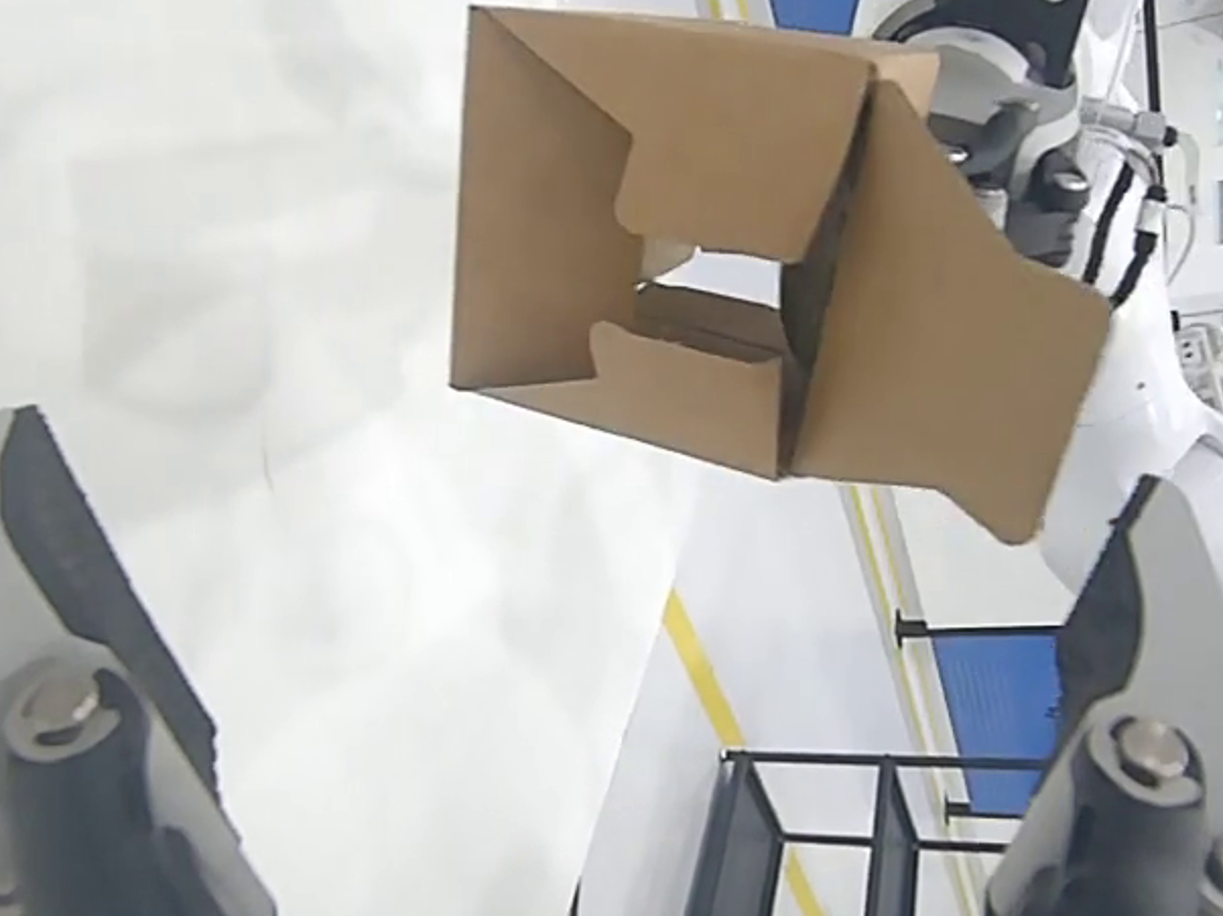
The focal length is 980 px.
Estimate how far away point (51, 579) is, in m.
0.082
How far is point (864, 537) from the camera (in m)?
3.759
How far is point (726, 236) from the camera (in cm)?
18.1
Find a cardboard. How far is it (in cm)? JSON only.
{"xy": [917, 356], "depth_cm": 15.6}
